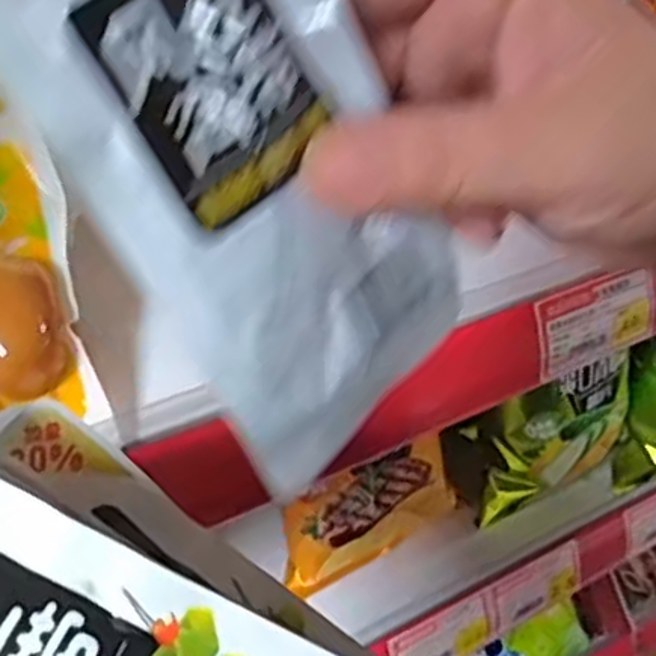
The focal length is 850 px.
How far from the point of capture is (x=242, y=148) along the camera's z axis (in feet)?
0.547

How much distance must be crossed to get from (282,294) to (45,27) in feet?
0.231

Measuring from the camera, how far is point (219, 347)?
0.579 feet

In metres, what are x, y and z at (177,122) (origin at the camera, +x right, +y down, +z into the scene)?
(-0.029, -0.039, 0.158)

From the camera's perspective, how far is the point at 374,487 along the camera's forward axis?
1.736ft

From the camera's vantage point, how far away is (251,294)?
0.176 meters

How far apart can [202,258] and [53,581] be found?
0.074 meters

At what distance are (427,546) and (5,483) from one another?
0.434 m

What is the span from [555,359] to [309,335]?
0.240 meters

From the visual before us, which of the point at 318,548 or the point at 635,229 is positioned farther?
the point at 318,548

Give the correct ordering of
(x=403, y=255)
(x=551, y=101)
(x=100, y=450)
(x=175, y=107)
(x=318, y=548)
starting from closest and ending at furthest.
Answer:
1. (x=175, y=107)
2. (x=551, y=101)
3. (x=403, y=255)
4. (x=100, y=450)
5. (x=318, y=548)

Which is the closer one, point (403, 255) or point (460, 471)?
point (403, 255)

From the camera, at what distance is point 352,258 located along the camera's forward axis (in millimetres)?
191

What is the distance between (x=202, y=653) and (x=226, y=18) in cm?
12.9

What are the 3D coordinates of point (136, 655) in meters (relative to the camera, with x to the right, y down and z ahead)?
(-0.039, 0.066, 0.182)

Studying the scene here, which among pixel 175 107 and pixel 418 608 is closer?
pixel 175 107

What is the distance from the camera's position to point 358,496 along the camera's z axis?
526mm

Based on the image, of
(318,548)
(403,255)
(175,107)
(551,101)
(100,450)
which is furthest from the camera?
(318,548)

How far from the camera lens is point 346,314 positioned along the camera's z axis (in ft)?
0.645

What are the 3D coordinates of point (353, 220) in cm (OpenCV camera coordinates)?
(0.6, -2.4, 18.4)

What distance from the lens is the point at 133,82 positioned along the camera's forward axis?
5.93 inches

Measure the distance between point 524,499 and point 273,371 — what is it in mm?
433

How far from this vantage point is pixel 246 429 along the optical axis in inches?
7.38
